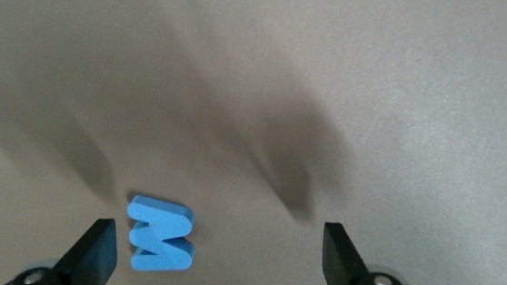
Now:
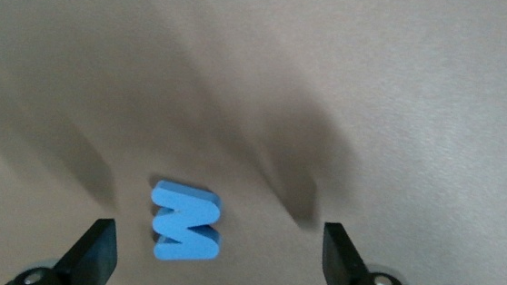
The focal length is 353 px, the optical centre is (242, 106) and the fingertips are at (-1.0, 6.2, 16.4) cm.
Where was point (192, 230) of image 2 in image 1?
[167, 242]
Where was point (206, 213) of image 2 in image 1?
[179, 227]
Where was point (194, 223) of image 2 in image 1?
[169, 236]
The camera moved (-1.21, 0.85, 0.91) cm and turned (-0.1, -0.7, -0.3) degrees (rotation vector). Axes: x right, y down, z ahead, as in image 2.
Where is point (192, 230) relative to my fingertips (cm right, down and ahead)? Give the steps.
Match in image 1: (167, 242)
Lens distortion: small
Without the rotation = (167, 242) rotated by (0.1, 0.7, 0.3) degrees = (171, 241)
Disparity in x = 171 - 192 = -21 px
Pixels from centre = 171 - 242 = -71 px
Depth = (focal length × move right - pixels from centre × move ahead) / disparity = (353 × (-1.21) - (-71) × 0.91) / (-21) = (-427.13 - (-64.61)) / (-21) = -362.52 / (-21) = 17.3 cm
Right of the camera = (x - centre x) × depth / focal length = (192 - 242) × 17.3 / 353 = -2.5 cm
Down from the camera = (y - centre y) × depth / focal length = (230 - 106) × 17.3 / 353 = 6.1 cm
Offset = (right, down, depth) - fingertips = (-2.5, 6.1, 17.3) - (-1.0, 6.2, 16.4) = (-1.5, -0.1, 0.9) cm
Between the fingers? maybe
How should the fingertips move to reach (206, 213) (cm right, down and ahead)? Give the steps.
Match in image 1: (179, 227)
Lens distortion: small
Without the rotation = (179, 227) rotated by (0.1, 0.7, 0.3) degrees = (183, 226)
Disparity in x = 183 - 206 = -23 px
Pixels from centre = 183 - 242 = -59 px
Depth = (focal length × move right - pixels from centre × move ahead) / disparity = (353 × (-1.21) - (-59) × 0.91) / (-23) = (-427.13 - (-53.69)) / (-23) = -373.44 / (-23) = 16.2 cm
Right of the camera = (x - centre x) × depth / focal length = (206 - 242) × 16.2 / 353 = -1.7 cm
Down from the camera = (y - centre y) × depth / focal length = (213 - 106) × 16.2 / 353 = 4.9 cm
Offset = (right, down, depth) - fingertips = (-1.7, 4.9, 16.2) - (-1.0, 6.2, 16.4) = (-0.7, -1.3, -0.2) cm
Between the fingers? maybe
